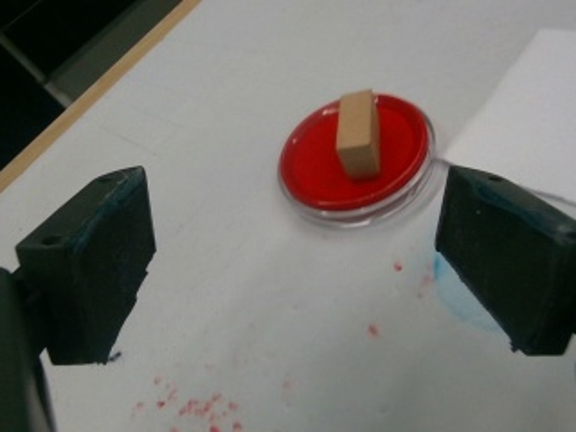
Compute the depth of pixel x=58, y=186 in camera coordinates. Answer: 0.319m.
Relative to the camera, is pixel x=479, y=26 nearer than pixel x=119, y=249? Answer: No.
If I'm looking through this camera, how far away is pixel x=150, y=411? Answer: 0.172m.
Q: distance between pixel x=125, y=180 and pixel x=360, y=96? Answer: 0.123m.
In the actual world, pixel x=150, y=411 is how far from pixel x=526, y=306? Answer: 0.159m.
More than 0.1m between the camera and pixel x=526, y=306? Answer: No.
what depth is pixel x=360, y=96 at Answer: 0.180m.
